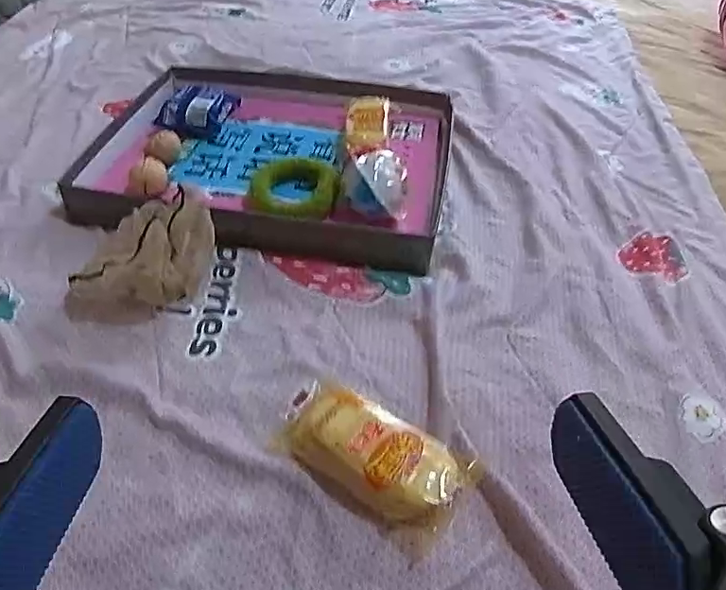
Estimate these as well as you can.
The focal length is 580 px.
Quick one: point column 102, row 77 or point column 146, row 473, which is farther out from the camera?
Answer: That's point column 102, row 77.
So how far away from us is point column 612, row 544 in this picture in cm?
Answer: Point column 612, row 544 sits about 9.0 cm away.
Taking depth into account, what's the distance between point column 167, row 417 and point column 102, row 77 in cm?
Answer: Just about 50.1 cm.
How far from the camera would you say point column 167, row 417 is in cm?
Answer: I'd estimate 29.7 cm.
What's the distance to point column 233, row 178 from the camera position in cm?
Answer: Depth: 48.0 cm.
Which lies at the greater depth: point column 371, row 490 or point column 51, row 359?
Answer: The farther one is point column 51, row 359.
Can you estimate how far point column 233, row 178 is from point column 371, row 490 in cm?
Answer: That's roughly 31.2 cm.
